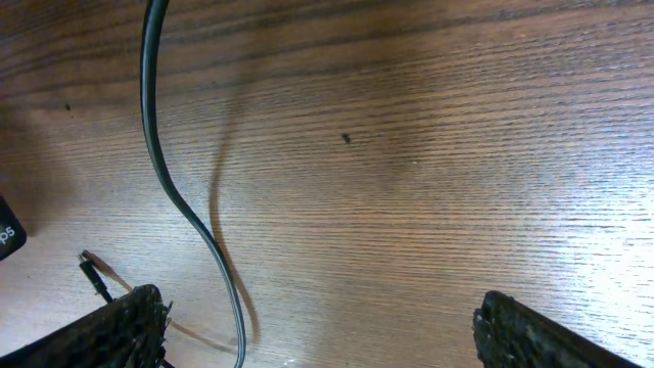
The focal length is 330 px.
Question: For the surface at [518, 281] and the surface at [419, 28], how much farther from the camera is the first, in centimeters? Number only.
Answer: 2.9

Question: Compute the depth of the surface at [481, 78] in camera coordinates. Report lengths in centimeters. Number only.
Answer: 10.8

Question: From where this photo was taken, how far away is the surface at [104, 203], in centimeters? Number only.
Answer: 20.3

Question: how much farther is the surface at [180, 245] compared to the surface at [215, 150]
Report lengths in centimeters. Number only.
Answer: 4.1

